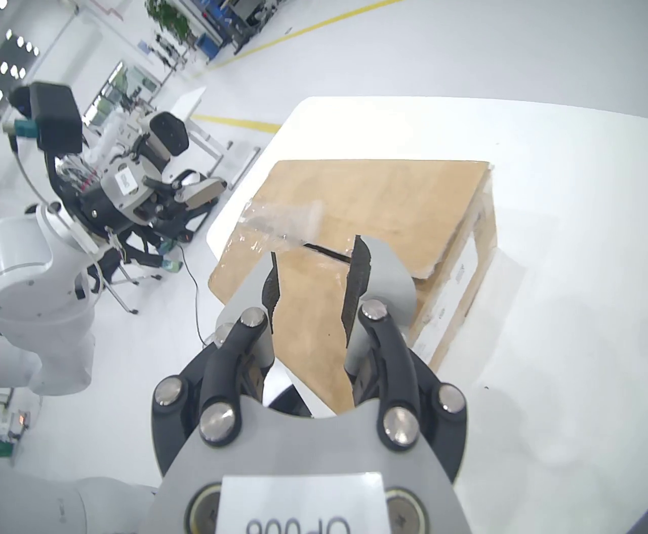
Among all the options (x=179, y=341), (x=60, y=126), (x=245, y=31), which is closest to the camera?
(x=60, y=126)

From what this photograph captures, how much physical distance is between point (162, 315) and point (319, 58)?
2802mm

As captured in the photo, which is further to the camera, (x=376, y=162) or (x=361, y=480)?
(x=376, y=162)

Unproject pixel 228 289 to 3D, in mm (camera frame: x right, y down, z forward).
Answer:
(-123, 47, 346)

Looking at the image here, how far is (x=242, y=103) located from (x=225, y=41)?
2.917 metres

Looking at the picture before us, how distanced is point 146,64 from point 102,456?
7207 millimetres

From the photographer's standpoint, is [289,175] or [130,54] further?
[130,54]

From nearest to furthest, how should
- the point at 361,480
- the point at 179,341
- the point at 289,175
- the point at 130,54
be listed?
1. the point at 361,480
2. the point at 289,175
3. the point at 179,341
4. the point at 130,54

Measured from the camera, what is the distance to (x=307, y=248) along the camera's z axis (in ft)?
0.927

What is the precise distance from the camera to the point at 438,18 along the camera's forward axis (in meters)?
1.502

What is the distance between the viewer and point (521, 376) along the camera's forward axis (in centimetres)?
24.4

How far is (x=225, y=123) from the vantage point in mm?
3063

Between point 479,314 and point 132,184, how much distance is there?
0.429 meters

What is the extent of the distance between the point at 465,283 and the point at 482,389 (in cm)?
13.6

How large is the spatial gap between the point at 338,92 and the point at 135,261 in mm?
2156

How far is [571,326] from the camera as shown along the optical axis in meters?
0.233

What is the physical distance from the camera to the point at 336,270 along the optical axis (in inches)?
9.63

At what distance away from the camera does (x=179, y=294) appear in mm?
2056

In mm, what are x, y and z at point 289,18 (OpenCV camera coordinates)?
(-354, -3516, 3393)

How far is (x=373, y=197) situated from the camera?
25.2 centimetres

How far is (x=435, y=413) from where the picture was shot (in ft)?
0.207

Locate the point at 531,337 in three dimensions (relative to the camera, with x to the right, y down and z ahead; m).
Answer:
(0.241, 0.089, 0.251)

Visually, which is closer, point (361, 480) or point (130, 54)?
point (361, 480)
